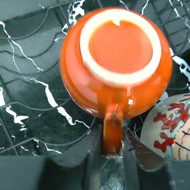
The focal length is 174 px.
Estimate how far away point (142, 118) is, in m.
0.197
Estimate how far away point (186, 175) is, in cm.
4.0
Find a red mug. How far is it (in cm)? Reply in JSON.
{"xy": [116, 58], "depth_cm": 10.7}
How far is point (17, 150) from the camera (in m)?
0.172
